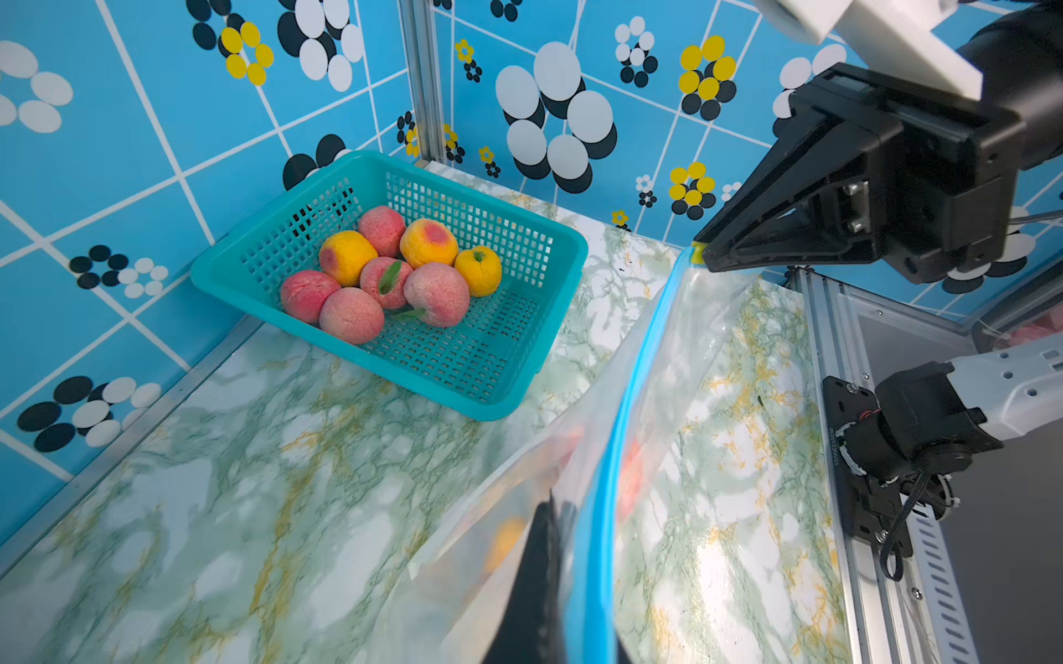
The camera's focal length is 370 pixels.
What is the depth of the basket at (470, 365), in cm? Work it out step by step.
Real size ~ 36.5 cm
Edges: (264, 207), (553, 338)
Size in the image = sqrt((553 - 264)**2 + (338 - 207)**2) = 317 px
Distance from the camera = focal length * real size / size in the image = 370 * 36.5 / 317 = 42.6 cm
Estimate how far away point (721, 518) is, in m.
0.403
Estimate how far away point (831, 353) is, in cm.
56.8
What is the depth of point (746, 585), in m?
0.369
